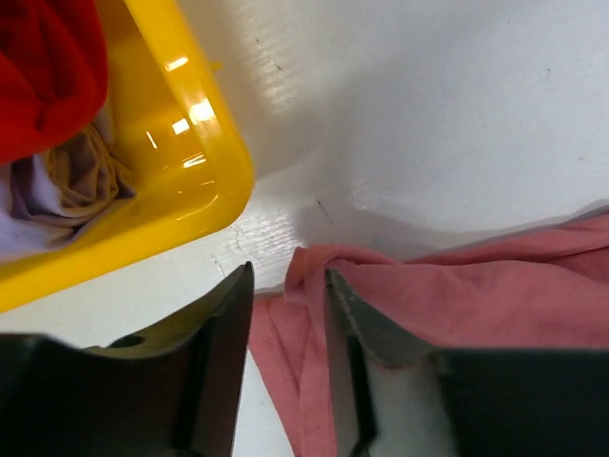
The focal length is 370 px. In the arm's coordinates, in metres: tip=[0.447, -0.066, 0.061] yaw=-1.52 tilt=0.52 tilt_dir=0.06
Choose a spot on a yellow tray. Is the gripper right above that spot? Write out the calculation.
Yellow tray: pixel (181, 145)
Where the gripper would land: (291, 249)
Gap right in the picture ≈ -0.053 m
Gap up in the picture ≈ 0.045 m
Picture right, in the arm's axes = (cos(yaw), sin(yaw)) = (cos(-1.52), sin(-1.52)) = (0.051, -0.999)
Picture up, in the arm's axes = (-sin(yaw), cos(yaw)) = (0.999, 0.051)
Move = gap right · picture right + gap up · picture up = -0.053 · (0.051, -0.999) + 0.045 · (0.999, 0.051) = (0.042, 0.055) m
Goal = tip + move = (0.447, -0.066) + (0.042, 0.055) = (0.489, -0.011) m
Distance to move = √(0.042² + 0.055²) = 0.069 m
Lined up (within 0.02 m)? 0.069 ≥ 0.02, so no
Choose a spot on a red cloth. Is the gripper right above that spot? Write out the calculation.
Red cloth: pixel (53, 64)
Where the gripper would land: (291, 249)
Gap right in the picture ≈ -0.064 m
Gap up in the picture ≈ 0.075 m
Picture right, in the arm's axes = (cos(yaw), sin(yaw)) = (cos(-1.52), sin(-1.52)) = (0.051, -0.999)
Picture up, in the arm's axes = (-sin(yaw), cos(yaw)) = (0.999, 0.051)
Move = gap right · picture right + gap up · picture up = -0.064 · (0.051, -0.999) + 0.075 · (0.999, 0.051) = (0.072, 0.068) m
Goal = tip + move = (0.447, -0.066) + (0.072, 0.068) = (0.519, 0.002) m
Distance to move = √(0.072² + 0.068²) = 0.099 m
Lined up (within 0.02 m)? 0.099 ≥ 0.02, so no
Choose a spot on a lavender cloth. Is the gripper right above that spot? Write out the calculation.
Lavender cloth: pixel (58, 189)
Where the gripper would land: (291, 249)
Gap right in the picture ≈ -0.080 m
Gap up in the picture ≈ 0.036 m
Picture right, in the arm's axes = (cos(yaw), sin(yaw)) = (cos(-1.52), sin(-1.52)) = (0.051, -0.999)
Picture up, in the arm's axes = (-sin(yaw), cos(yaw)) = (0.999, 0.051)
Move = gap right · picture right + gap up · picture up = -0.080 · (0.051, -0.999) + 0.036 · (0.999, 0.051) = (0.032, 0.082) m
Goal = tip + move = (0.447, -0.066) + (0.032, 0.082) = (0.479, 0.016) m
Distance to move = √(0.032² + 0.082²) = 0.088 m
Lined up (within 0.02 m)? 0.088 ≥ 0.02, so no
